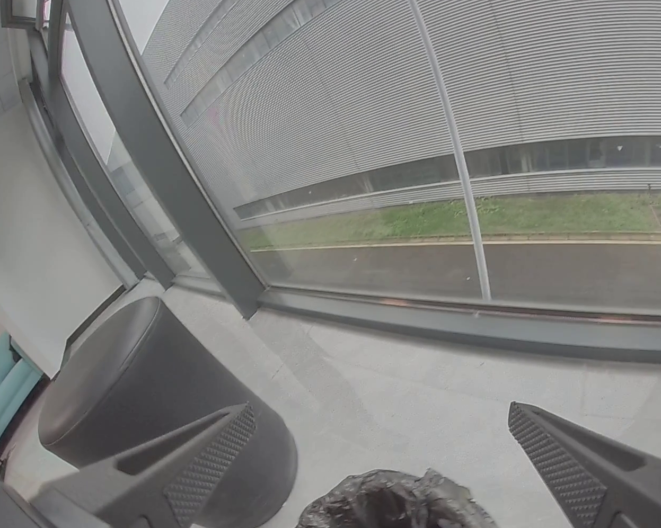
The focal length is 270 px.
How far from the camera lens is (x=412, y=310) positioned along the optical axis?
711 mm

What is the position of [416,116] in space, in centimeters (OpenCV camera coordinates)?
(13.8, -25.1, 41.9)

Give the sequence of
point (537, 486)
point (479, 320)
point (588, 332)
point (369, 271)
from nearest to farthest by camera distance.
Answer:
point (537, 486)
point (588, 332)
point (479, 320)
point (369, 271)

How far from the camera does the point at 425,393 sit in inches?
21.55

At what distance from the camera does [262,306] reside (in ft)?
3.884

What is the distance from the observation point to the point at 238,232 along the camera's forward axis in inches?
41.52

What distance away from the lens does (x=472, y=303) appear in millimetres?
612

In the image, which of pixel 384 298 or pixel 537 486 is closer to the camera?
pixel 537 486

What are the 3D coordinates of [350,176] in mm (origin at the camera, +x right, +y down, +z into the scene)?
(39, -191, 587)

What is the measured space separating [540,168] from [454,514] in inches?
18.89

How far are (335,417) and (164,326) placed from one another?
0.433 meters

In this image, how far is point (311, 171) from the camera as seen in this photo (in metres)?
0.644

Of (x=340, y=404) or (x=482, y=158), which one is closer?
(x=482, y=158)

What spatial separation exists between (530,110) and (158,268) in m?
2.534

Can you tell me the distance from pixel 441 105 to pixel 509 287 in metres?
0.401

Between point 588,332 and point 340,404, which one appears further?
point 340,404

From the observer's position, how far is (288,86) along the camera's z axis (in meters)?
0.528

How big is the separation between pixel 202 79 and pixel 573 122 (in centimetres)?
84.7

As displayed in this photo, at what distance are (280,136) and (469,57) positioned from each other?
44.7 centimetres

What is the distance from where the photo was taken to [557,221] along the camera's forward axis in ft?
1.223

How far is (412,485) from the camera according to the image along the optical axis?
0.759 ft

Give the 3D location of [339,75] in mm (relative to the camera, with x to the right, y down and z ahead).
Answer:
(6, -344, 452)

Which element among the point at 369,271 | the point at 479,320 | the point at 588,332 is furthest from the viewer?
the point at 369,271
